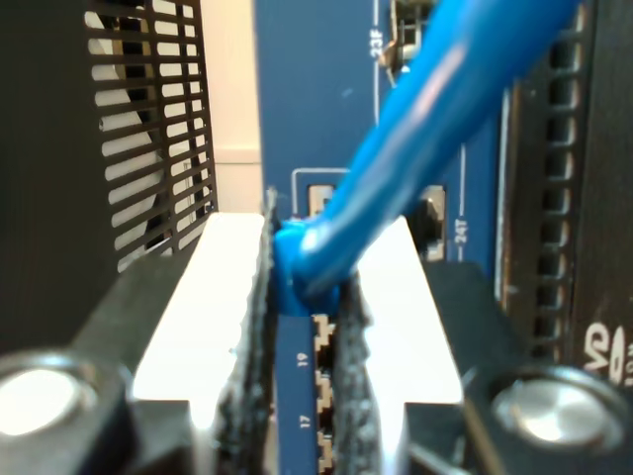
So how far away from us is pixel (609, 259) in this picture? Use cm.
10.6 cm
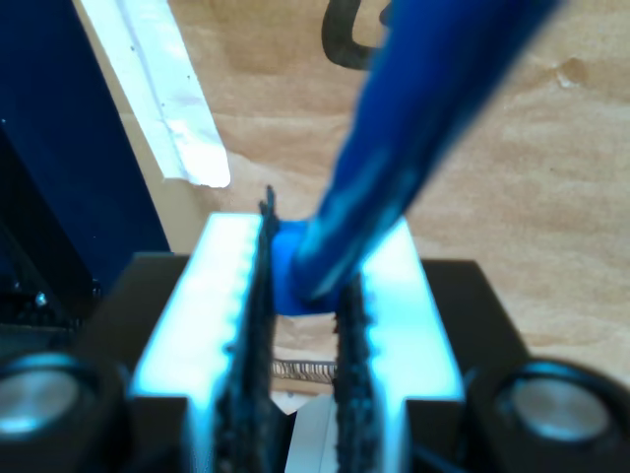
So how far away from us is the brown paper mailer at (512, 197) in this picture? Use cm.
32.7 cm
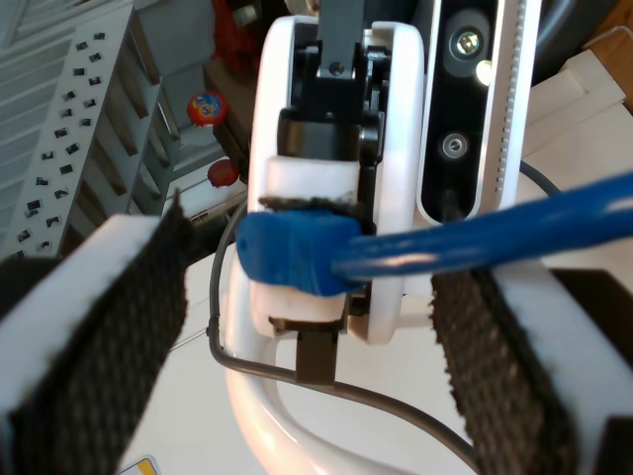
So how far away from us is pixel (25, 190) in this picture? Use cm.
340.9 cm
